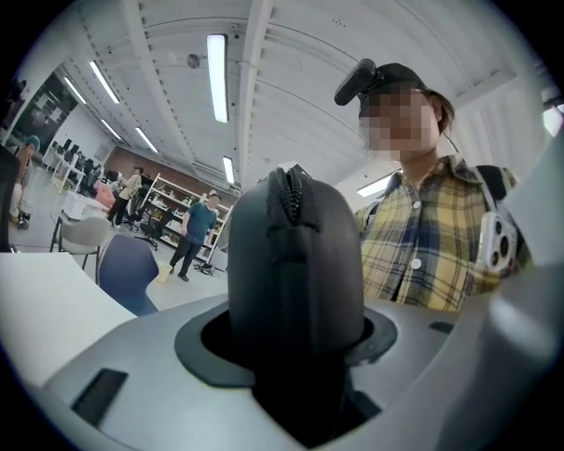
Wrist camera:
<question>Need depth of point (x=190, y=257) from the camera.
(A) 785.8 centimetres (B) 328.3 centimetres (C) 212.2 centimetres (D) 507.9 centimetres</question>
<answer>(C) 212.2 centimetres</answer>
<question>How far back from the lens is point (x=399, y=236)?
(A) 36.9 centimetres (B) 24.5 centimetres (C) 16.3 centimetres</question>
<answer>(B) 24.5 centimetres</answer>
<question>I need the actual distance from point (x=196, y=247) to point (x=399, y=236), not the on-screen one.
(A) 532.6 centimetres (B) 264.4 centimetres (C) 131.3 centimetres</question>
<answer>(B) 264.4 centimetres</answer>
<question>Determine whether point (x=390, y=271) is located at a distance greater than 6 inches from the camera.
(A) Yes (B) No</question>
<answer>(A) Yes</answer>
